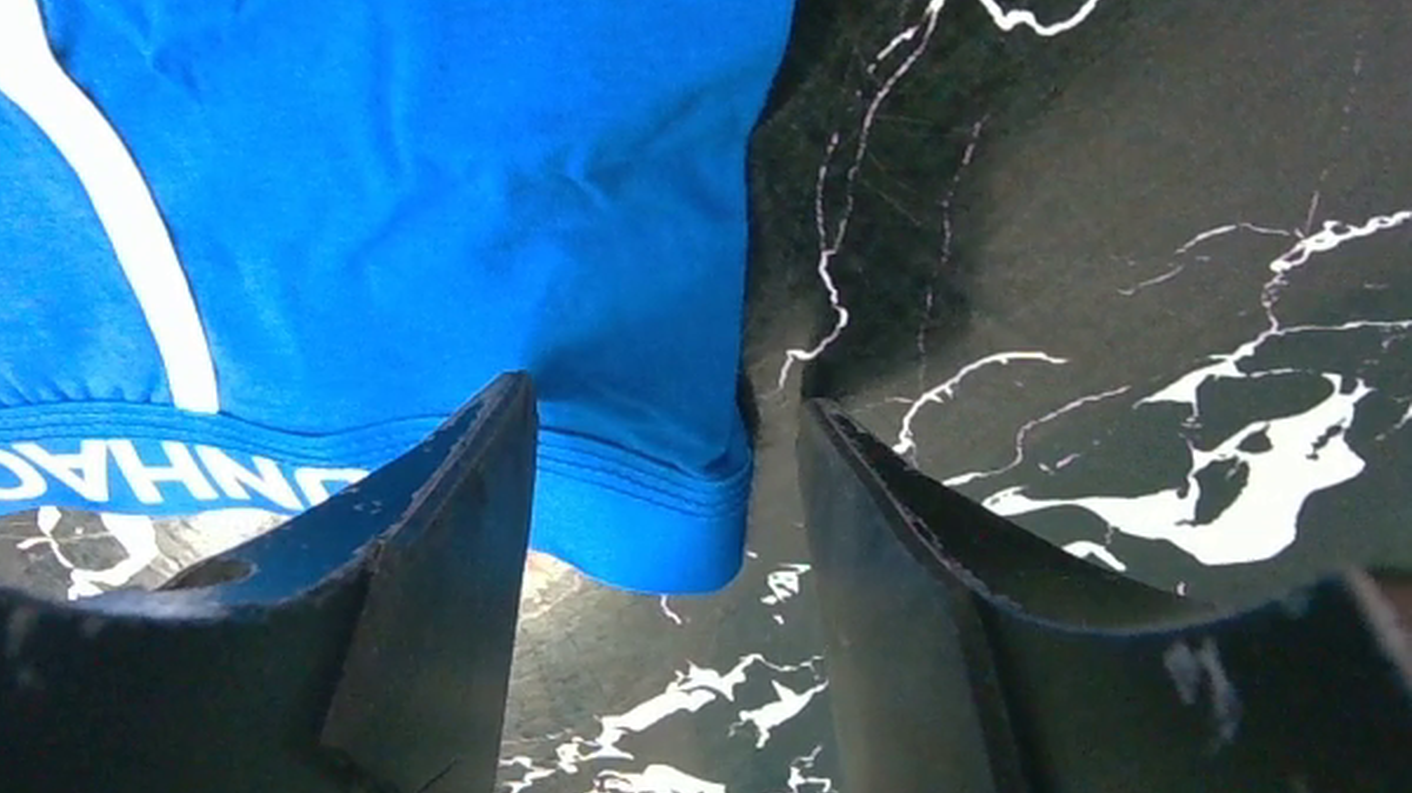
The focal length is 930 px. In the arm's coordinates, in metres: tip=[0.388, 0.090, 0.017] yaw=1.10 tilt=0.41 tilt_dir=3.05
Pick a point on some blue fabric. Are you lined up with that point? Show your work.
Blue fabric: pixel (415, 5)
Going straight down, the gripper lands at: (658, 414)
Error right in the image ≈ -0.032 m
Error up in the image ≈ 0.063 m
Image right, in the arm's axes = (cos(yaw), sin(yaw)) = (cos(1.10), sin(1.10)) = (0.454, 0.891)
Image up, in the arm's axes = (-sin(yaw), cos(yaw)) = (-0.891, 0.454)
Move = error right * image right + error up * image up = -0.032 * (0.454, 0.891) + 0.063 * (-0.891, 0.454) = (-0.071, 0.000) m
Target = tip + move = (0.388, 0.090) + (-0.071, 0.000) = (0.317, 0.090) m
Length of the move = sqrt((-0.071)^2 + 0.000^2) = 0.071 m
Lined up (within 0.02 m)? 0.071 >= 0.02, so no
